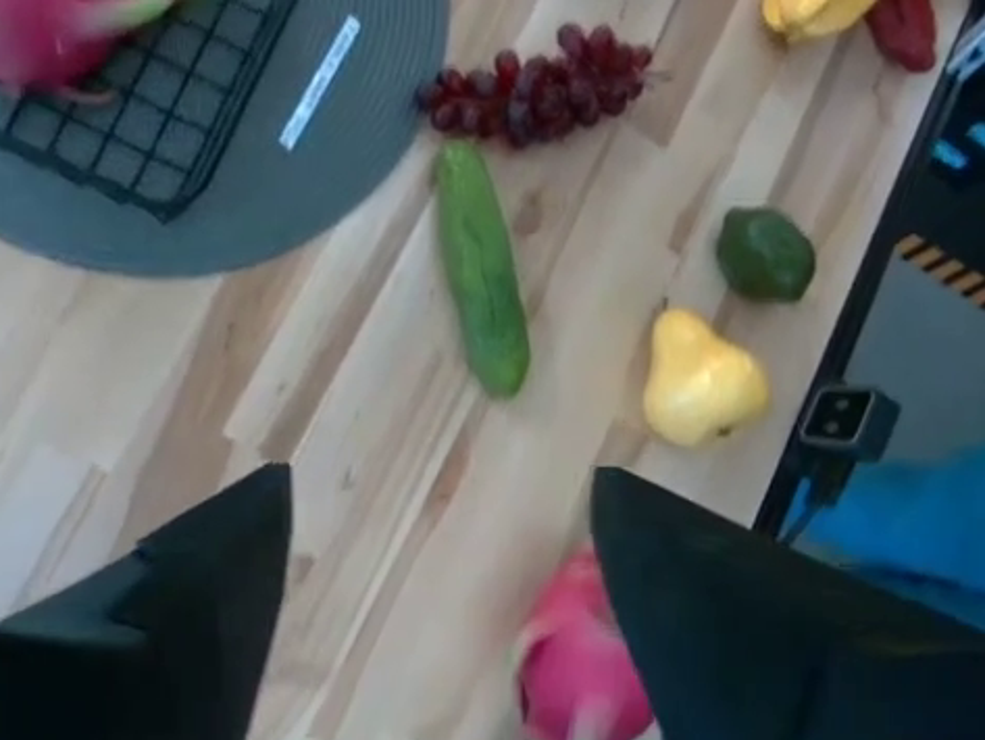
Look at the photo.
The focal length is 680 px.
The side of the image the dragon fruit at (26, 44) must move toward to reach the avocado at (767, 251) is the right.
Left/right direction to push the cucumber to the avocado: right.
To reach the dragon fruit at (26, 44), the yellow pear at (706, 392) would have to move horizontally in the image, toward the left.
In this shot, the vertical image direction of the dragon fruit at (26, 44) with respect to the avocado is up.
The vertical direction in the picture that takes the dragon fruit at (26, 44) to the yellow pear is down.
